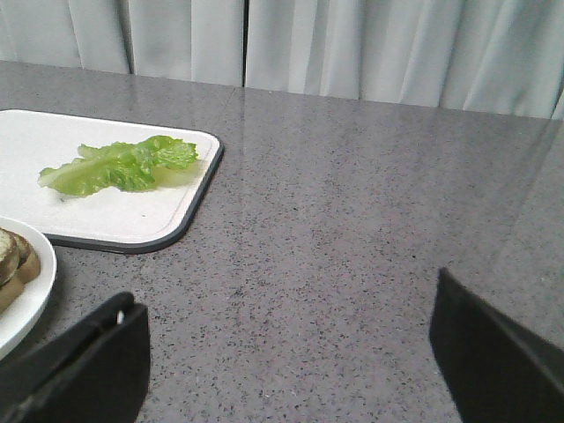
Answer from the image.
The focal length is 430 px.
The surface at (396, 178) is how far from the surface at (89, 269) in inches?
~14.0in.
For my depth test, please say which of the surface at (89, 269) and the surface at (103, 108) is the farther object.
The surface at (103, 108).
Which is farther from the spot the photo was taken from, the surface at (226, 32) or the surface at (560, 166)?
The surface at (226, 32).
